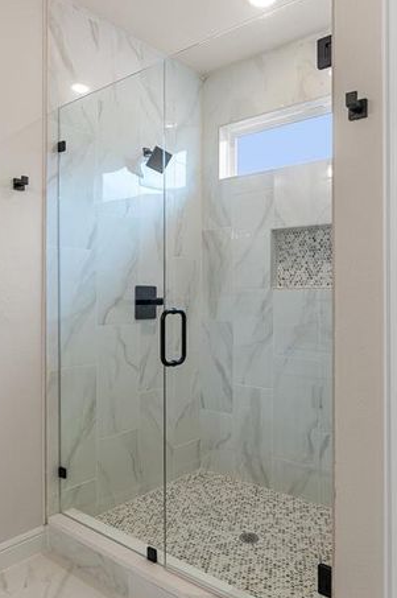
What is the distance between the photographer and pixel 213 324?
280 cm

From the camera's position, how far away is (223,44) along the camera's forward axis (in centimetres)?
256

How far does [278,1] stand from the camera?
7.73 feet

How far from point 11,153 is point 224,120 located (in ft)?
4.13

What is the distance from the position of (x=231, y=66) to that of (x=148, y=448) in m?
2.22

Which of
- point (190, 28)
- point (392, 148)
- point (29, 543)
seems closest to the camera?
point (392, 148)

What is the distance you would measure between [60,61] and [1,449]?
1849 mm

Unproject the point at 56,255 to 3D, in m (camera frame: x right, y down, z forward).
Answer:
(-0.70, -0.22, 2.34)

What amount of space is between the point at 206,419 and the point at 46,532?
3.34 ft

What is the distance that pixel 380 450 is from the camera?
1208 mm

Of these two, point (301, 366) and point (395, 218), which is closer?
point (395, 218)

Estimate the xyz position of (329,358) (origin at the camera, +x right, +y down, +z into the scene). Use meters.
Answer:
(0.64, 0.29, 2.30)

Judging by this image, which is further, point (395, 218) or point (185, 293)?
point (185, 293)

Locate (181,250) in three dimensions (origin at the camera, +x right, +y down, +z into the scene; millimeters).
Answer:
(-96, -277, 2658)

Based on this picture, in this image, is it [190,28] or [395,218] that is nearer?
[395,218]

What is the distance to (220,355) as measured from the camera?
2.80m

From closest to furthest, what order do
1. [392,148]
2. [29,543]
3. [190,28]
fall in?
[392,148] → [29,543] → [190,28]

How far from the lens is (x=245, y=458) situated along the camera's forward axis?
8.94 feet

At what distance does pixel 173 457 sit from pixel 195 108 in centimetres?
200

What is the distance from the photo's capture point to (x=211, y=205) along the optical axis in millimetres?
2722

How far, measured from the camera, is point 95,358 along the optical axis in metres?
2.46

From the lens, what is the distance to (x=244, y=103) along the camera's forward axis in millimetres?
2730

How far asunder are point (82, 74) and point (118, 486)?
2.13m
